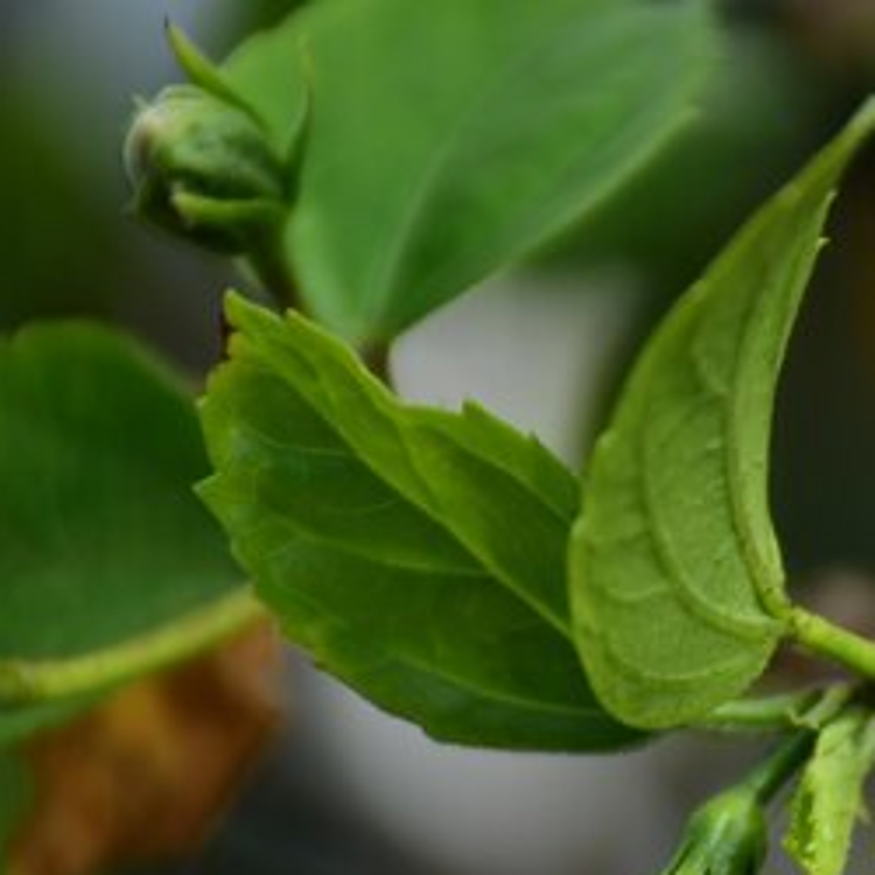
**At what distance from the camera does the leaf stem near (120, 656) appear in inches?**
15.3

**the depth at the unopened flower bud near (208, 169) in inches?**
14.8

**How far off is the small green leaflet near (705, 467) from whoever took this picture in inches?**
13.0

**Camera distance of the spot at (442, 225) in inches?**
15.6

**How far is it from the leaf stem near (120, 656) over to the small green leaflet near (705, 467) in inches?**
3.1

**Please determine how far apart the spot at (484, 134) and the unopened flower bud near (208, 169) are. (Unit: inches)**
1.5

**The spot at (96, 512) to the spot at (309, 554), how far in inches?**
2.2

